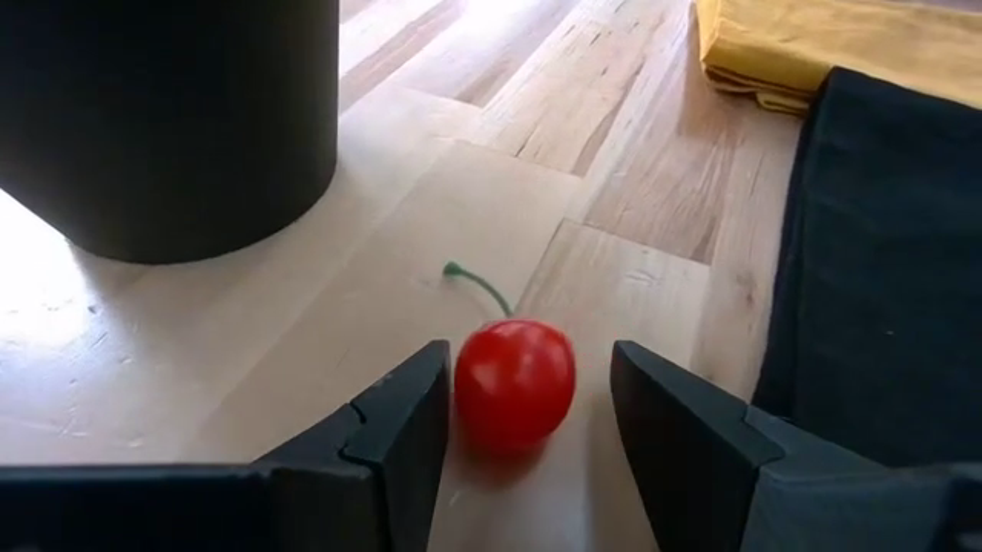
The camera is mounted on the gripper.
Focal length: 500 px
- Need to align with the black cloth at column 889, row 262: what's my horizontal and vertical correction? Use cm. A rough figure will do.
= 9 to the right, then 2 up
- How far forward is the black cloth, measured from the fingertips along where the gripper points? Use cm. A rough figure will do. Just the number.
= 3
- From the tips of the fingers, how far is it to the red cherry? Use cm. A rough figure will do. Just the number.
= 2
